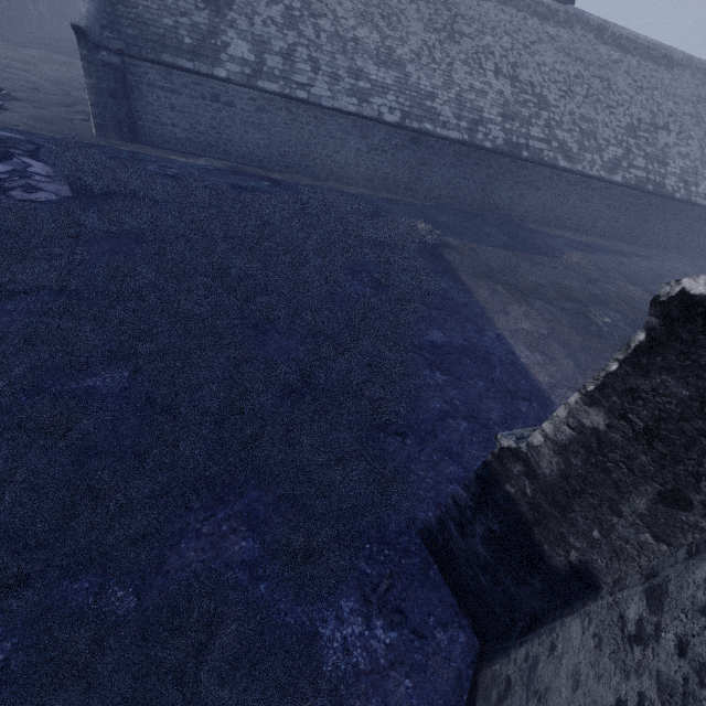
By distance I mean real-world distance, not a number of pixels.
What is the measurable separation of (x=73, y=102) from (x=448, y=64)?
17284 millimetres

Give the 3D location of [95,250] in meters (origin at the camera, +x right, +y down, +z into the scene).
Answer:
(-5.64, -2.24, 7.73)

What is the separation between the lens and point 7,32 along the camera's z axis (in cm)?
2338

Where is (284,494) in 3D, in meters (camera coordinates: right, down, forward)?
(-0.88, 1.81, 4.50)

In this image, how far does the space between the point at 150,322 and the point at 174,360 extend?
1427mm

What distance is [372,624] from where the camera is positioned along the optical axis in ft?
12.9

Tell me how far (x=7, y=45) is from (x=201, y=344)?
103 feet

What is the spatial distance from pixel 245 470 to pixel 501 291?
9915mm

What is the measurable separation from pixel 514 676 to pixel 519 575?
0.79 m

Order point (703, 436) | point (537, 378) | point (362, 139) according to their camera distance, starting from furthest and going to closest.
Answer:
point (362, 139) → point (537, 378) → point (703, 436)

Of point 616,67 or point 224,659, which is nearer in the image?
point 224,659

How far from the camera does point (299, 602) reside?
3.80m

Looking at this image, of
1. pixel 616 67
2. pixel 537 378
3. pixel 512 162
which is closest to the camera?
pixel 537 378

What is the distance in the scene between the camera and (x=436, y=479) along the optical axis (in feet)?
18.2

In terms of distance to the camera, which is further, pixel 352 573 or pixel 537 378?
pixel 537 378

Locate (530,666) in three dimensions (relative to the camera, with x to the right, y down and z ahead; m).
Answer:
(1.50, 2.66, 2.99)

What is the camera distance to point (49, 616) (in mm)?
3383

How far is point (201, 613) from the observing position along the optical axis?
346 cm

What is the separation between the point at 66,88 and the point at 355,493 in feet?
81.1

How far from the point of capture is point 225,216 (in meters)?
9.96

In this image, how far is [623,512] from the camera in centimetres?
253

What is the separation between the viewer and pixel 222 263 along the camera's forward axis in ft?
27.9

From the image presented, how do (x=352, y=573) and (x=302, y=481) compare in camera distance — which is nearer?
(x=352, y=573)
